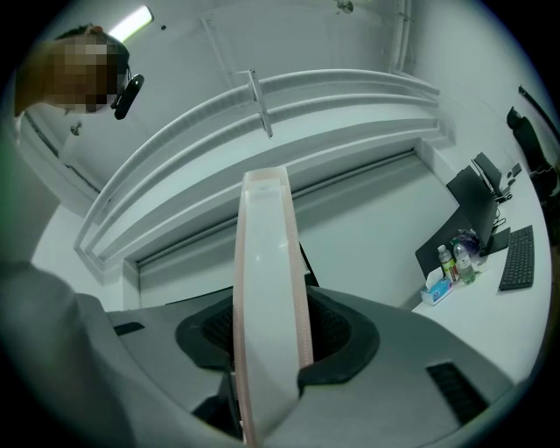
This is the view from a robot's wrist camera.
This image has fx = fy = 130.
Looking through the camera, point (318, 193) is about 1037 millimeters away.
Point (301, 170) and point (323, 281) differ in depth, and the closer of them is point (323, 281).
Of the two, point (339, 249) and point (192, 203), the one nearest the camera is point (339, 249).
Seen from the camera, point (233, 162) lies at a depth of 909 millimeters.
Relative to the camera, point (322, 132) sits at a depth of 906 millimeters.
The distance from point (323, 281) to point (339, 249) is 237 millimeters.
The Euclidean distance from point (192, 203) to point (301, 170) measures 907 millimeters.
